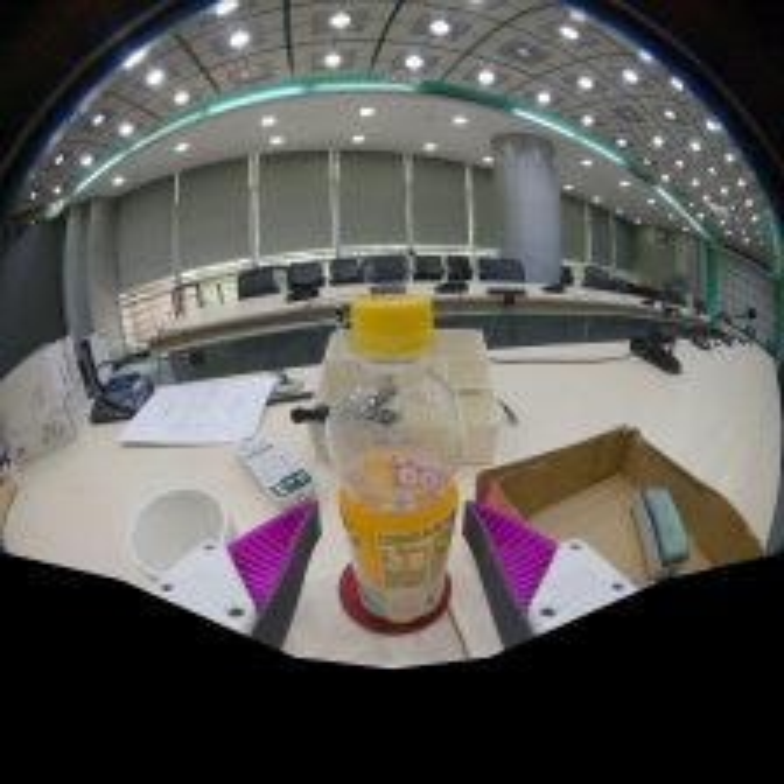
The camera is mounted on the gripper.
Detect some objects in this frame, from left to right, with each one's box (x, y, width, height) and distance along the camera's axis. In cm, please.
1. white paper sheet: [119, 378, 157, 66], 46.8 cm
2. white cup: [130, 490, 104, 88], 18.3 cm
3. white remote control: [238, 438, 77, 70], 29.5 cm
4. black office chair: [238, 266, 42, 35], 397.4 cm
5. black office chair: [287, 262, 39, 28], 431.3 cm
6. beige compartment organizer: [308, 329, 192, 133], 42.0 cm
7. orange juice bottle: [326, 294, 136, 329], 11.0 cm
8. black office chair: [329, 259, 35, 28], 459.7 cm
9. red round coaster: [340, 564, 112, 73], 21.0 cm
10. black office chair: [364, 256, 46, 28], 453.8 cm
11. black office chair: [413, 256, 31, 24], 514.1 cm
12. black office chair: [448, 256, 24, 24], 542.8 cm
13. cardboard box: [476, 427, 287, 157], 27.8 cm
14. black office chair: [480, 259, 45, 25], 303.6 cm
15. black office chair: [581, 266, 31, 24], 294.2 cm

